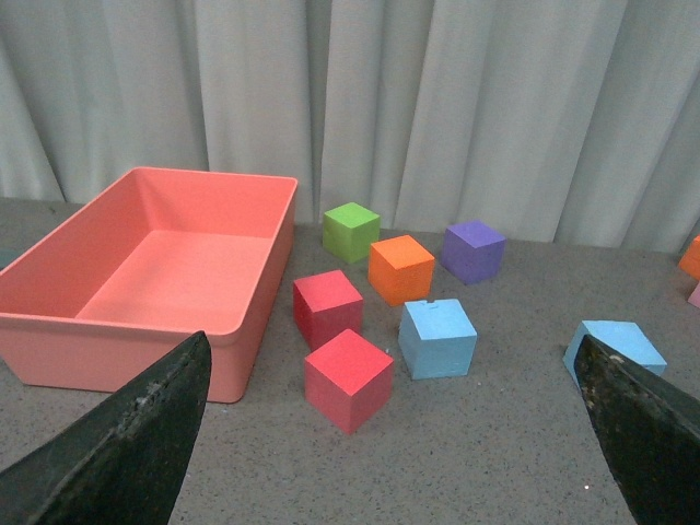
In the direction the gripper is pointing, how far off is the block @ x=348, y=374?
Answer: 8.2 in
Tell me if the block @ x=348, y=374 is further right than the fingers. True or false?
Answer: False
